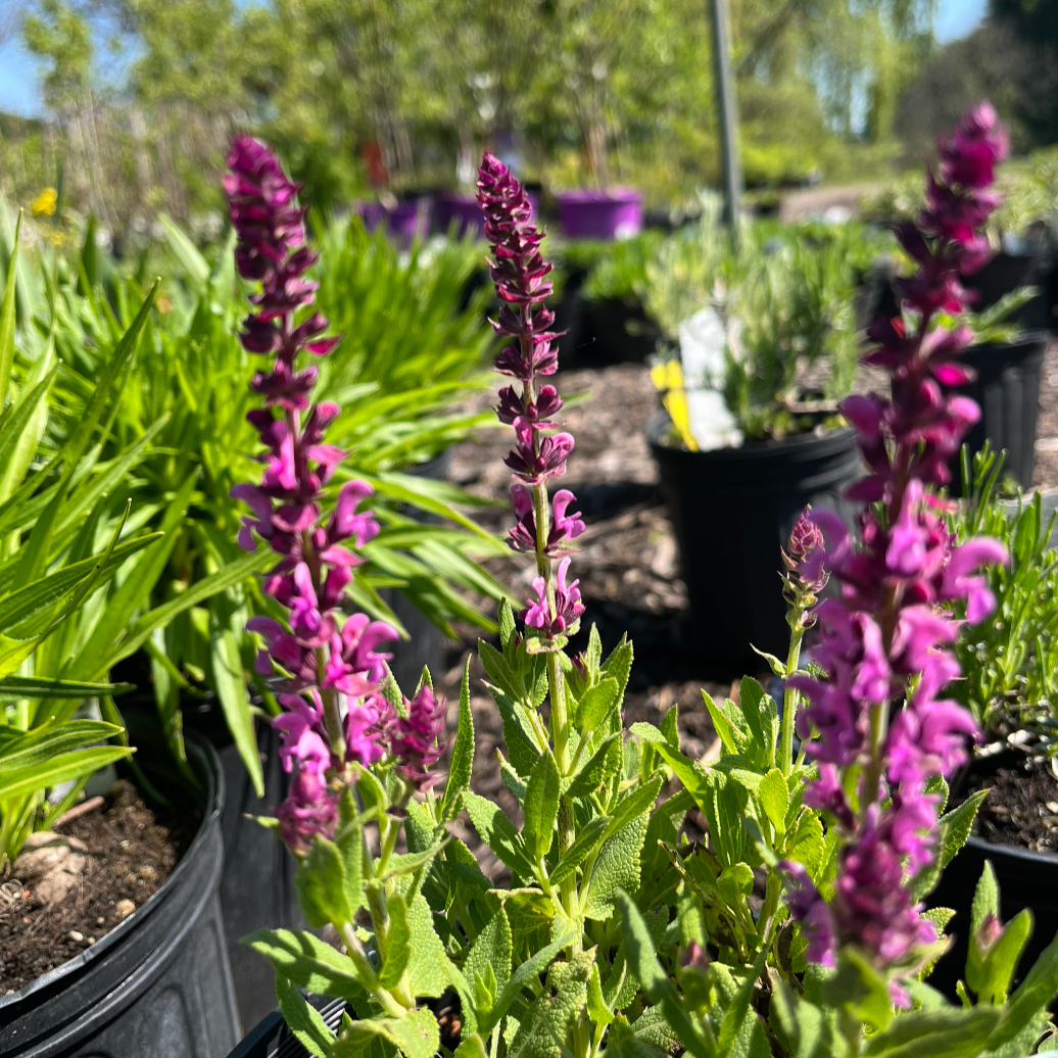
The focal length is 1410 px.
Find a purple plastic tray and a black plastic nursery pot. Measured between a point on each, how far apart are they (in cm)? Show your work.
Purple plastic tray: pixel (600, 213), depth ~ 477.5 cm
Black plastic nursery pot: pixel (743, 532), depth ~ 144.9 cm
Gap in the image plane ~ 107.2 cm
Depth gap = 477.5 - 144.9 = 332.6 cm
Straight-line distance = sqrt(gap in the image plane**2 + depth gap**2) = sqrt(107.2**2 + 332.6**2) = 349.4 cm
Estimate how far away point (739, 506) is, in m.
1.441
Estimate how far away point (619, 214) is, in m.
4.790
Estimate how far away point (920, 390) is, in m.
0.659
